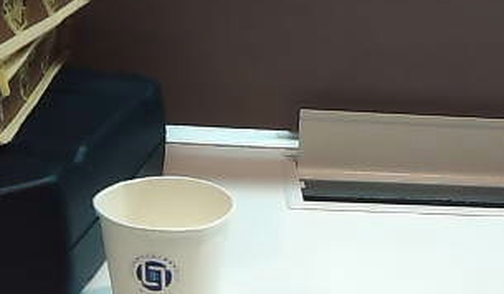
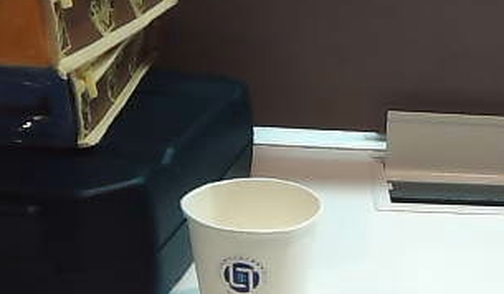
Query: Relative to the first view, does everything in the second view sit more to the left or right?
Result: right
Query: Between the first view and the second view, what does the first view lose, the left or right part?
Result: left
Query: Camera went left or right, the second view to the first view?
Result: right
